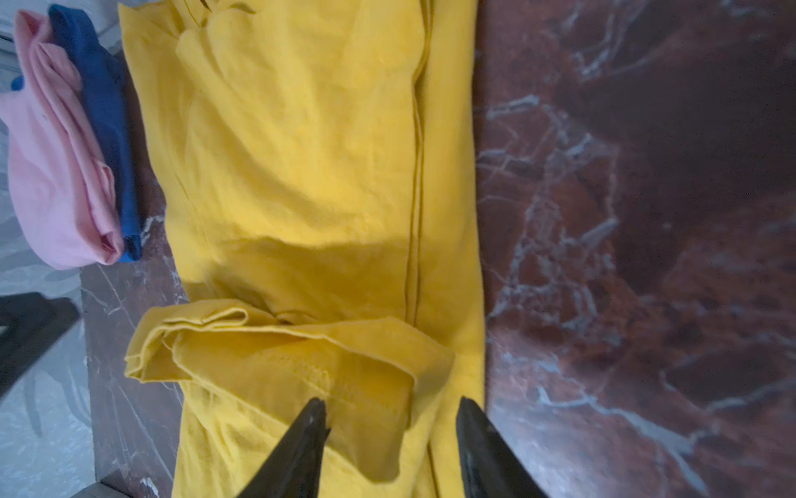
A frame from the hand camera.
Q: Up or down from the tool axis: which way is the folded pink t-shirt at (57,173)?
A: It's up in the gripper's frame.
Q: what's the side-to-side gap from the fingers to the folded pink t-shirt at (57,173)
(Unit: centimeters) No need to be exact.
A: Maybe 31cm left.
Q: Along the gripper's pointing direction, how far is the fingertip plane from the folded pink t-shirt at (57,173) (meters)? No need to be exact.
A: About 0.21m.
